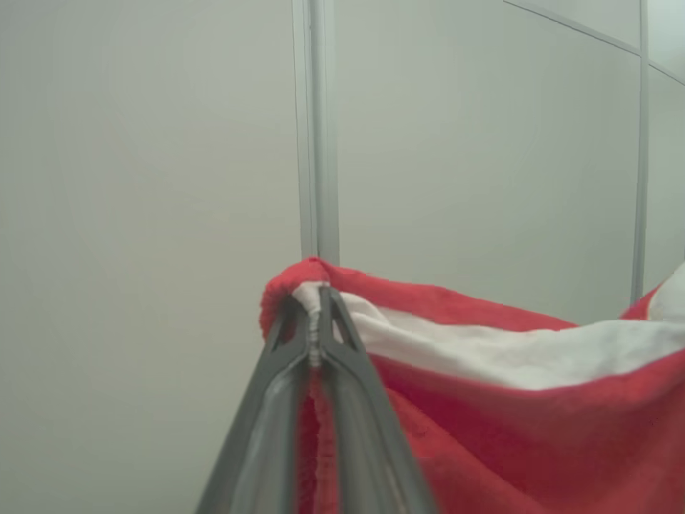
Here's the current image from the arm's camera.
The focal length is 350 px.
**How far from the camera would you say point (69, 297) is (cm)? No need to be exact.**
I'd estimate 41 centimetres.

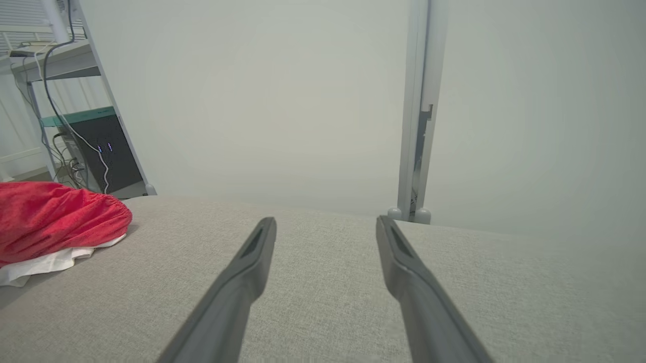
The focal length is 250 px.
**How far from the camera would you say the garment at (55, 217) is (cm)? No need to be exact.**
I'd estimate 34 centimetres.

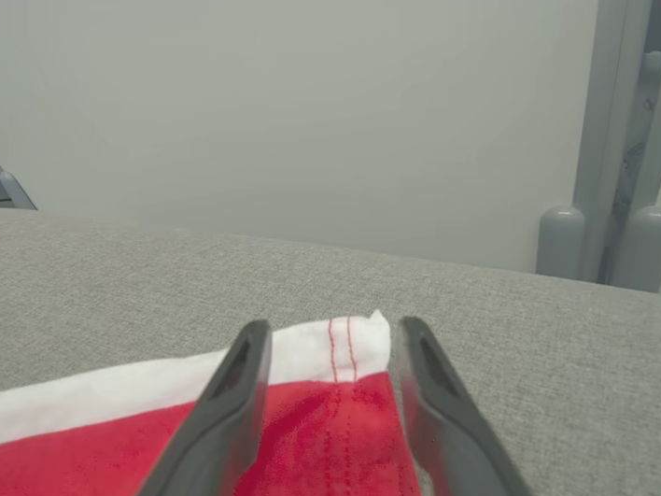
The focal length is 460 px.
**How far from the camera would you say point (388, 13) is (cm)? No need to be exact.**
I'd estimate 41 centimetres.

